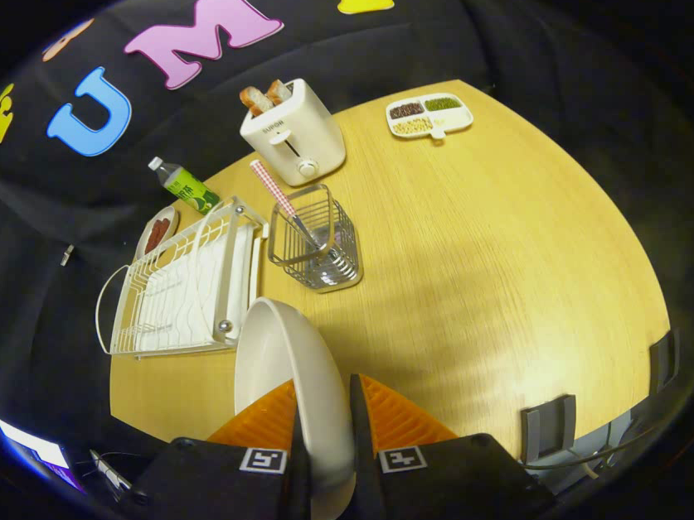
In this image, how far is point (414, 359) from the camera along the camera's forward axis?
0.795 feet

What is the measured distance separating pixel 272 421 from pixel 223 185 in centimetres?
70.1

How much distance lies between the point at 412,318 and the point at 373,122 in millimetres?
469

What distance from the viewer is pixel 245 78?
0.50 meters

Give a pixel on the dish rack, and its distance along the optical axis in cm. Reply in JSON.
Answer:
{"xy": [186, 290], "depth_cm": 46.3}

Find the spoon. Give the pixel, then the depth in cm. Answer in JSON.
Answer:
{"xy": [281, 199], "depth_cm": 29.9}

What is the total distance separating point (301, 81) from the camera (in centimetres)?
39.4

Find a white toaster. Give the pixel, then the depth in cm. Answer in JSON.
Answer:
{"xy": [293, 132], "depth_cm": 35.9}

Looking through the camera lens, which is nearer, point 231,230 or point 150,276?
point 231,230

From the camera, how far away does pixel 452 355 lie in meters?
0.23

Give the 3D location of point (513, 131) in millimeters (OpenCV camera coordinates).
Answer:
(276, -246, 335)

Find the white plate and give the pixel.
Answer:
(285, 360)

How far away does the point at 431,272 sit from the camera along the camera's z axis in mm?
286

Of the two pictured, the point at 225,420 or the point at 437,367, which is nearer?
the point at 437,367

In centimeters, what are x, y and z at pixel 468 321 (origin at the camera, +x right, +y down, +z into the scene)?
(11.8, 6.7, 23.9)

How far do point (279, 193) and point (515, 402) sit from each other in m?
0.35

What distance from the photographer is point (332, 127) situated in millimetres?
439

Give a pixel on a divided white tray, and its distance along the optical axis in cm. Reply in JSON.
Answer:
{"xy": [430, 116], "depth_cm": 40.6}

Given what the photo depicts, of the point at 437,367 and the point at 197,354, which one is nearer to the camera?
the point at 437,367

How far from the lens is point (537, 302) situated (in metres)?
0.21

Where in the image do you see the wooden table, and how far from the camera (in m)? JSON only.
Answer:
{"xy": [501, 269], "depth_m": 0.250}

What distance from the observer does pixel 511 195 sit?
0.29 m

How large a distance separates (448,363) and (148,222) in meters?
1.11
